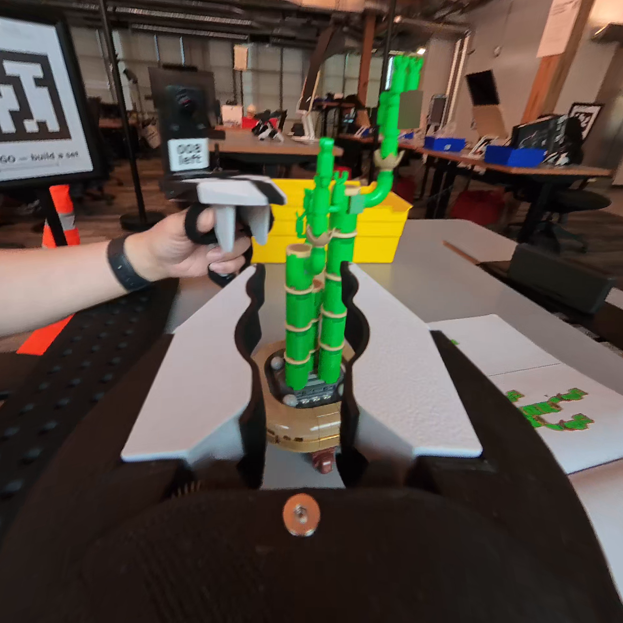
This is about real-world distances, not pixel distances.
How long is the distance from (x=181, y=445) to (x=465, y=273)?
56.0 centimetres

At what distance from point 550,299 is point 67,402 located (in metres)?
0.59

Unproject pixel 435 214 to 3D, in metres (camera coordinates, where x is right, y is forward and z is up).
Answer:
(1.259, 3.213, 1.009)

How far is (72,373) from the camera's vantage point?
0.27 m

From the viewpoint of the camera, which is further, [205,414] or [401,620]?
[205,414]

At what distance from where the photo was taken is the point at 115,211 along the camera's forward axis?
3121mm

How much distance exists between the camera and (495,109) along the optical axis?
6.690ft

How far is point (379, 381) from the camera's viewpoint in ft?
0.26

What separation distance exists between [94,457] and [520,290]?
590 mm

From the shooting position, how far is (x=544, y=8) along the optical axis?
4.55 metres

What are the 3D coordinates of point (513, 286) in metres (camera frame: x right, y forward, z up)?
(0.330, 0.523, 0.045)

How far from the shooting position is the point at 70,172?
2.261 feet

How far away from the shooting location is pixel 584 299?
43.6cm

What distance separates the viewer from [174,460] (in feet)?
0.21

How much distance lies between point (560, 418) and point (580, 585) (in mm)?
286

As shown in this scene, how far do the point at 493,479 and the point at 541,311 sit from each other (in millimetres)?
474

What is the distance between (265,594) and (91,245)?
0.40 metres

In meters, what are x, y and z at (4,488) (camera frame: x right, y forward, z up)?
(-0.181, 0.191, -0.102)

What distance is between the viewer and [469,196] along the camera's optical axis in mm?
3219
